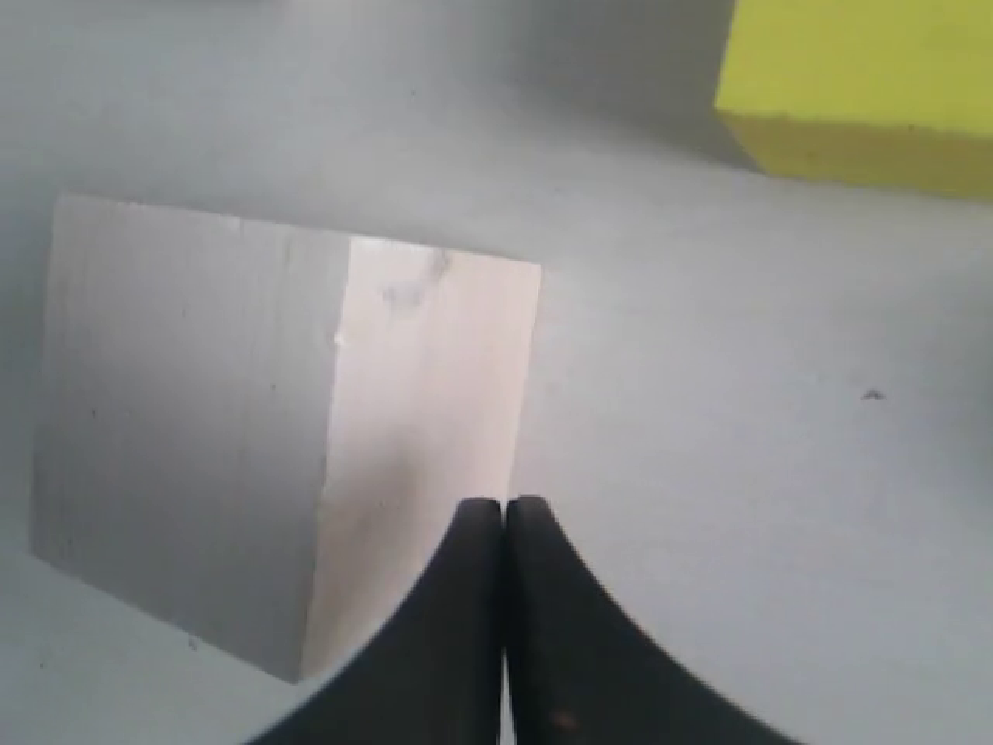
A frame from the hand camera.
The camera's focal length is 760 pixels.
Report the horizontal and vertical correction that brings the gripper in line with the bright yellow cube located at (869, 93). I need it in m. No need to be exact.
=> right 0.05 m / up 0.07 m
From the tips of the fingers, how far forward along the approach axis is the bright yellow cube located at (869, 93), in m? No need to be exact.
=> around 0.01 m
